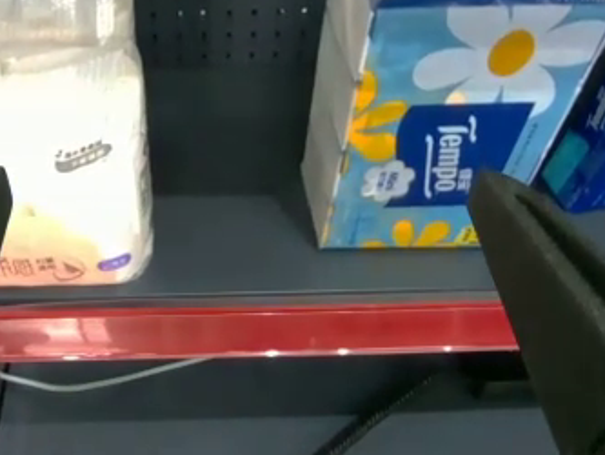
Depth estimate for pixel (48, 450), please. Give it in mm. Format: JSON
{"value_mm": 724}
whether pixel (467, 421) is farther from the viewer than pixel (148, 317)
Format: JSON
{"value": true}
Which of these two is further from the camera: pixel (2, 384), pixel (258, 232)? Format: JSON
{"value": "pixel (2, 384)"}
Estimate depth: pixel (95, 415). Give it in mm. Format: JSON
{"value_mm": 759}
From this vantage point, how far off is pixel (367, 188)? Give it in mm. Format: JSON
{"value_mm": 410}
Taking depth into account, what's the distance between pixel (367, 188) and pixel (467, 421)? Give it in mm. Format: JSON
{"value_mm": 540}
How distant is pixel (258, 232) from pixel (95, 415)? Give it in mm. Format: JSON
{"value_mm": 450}
